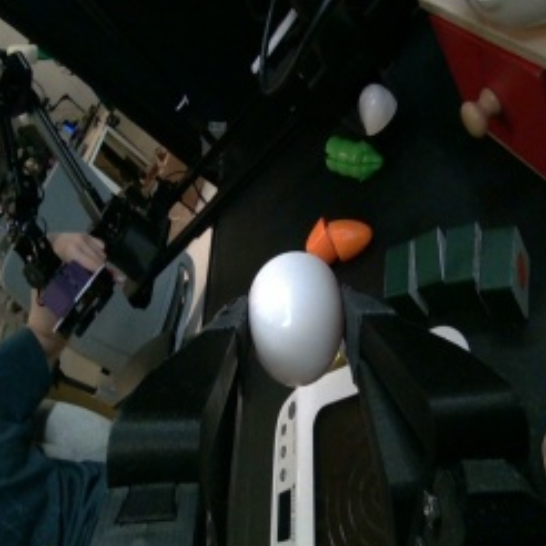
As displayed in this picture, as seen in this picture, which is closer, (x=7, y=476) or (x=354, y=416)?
(x=354, y=416)

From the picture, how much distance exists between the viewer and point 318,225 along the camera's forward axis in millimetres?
346

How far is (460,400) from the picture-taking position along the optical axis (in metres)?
0.073

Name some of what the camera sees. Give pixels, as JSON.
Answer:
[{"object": "person", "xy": [58, 320]}]

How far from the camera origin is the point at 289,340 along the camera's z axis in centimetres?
11.9

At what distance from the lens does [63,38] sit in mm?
529

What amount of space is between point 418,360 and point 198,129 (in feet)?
2.184

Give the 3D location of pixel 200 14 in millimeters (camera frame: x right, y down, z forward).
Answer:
(-115, -308, 555)

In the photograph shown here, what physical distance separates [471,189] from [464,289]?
90mm

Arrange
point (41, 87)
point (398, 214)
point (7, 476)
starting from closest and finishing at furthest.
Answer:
1. point (398, 214)
2. point (7, 476)
3. point (41, 87)

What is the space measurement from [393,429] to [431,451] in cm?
3.7

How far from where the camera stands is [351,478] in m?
0.244

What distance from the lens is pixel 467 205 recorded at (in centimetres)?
27.3

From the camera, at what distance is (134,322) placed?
102.0 cm

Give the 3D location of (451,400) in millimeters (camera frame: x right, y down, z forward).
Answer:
(38, 20, 73)

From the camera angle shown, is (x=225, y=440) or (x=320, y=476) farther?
(x=320, y=476)

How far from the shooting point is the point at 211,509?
86 mm

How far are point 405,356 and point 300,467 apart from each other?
8.08 inches
